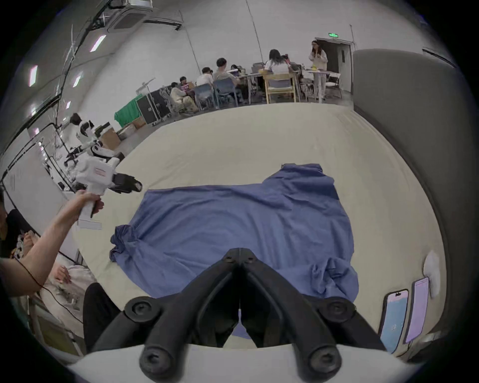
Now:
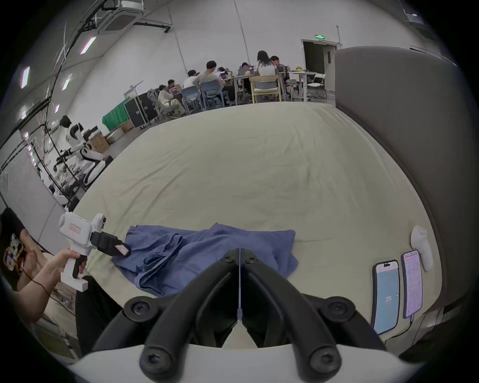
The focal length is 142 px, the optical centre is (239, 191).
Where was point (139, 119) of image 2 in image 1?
[151, 115]
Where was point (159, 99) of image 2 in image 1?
[172, 96]
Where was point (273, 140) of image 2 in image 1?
[290, 146]
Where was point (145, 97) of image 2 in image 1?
[157, 94]
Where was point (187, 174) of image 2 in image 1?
[198, 180]
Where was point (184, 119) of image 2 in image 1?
[196, 118]
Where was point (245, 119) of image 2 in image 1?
[260, 120]
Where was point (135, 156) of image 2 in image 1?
[145, 156]
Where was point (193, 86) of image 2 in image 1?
[206, 83]
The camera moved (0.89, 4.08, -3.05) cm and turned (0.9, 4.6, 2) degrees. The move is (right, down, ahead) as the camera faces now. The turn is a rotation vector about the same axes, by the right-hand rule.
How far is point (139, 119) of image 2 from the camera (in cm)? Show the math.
In image 1: (151, 115)
Lens distortion: too large to triangulate
Depth by eye ~ 390.4 cm
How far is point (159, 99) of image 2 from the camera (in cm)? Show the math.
In image 1: (172, 96)
Lens distortion: too large to triangulate
Depth by eye ~ 286.1 cm
